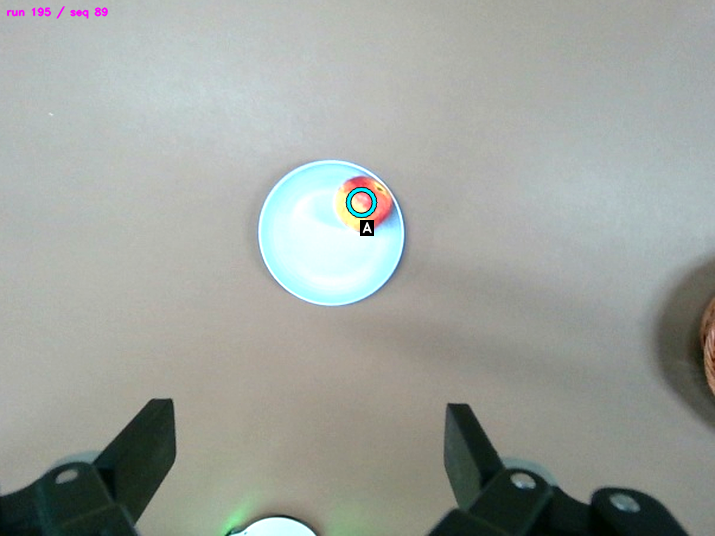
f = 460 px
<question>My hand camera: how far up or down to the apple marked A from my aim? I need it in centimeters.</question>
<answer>In tool coordinates, the vertical delta from the gripper's pointing axis to the apple marked A is 9.3 centimetres up.</answer>
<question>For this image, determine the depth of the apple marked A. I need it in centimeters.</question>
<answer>Looking through the camera, the apple marked A is about 57.1 centimetres away.</answer>
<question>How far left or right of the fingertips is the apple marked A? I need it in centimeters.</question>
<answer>Centering the tool tip on the apple marked A calls for a sideways translation of 3.8 centimetres right.</answer>
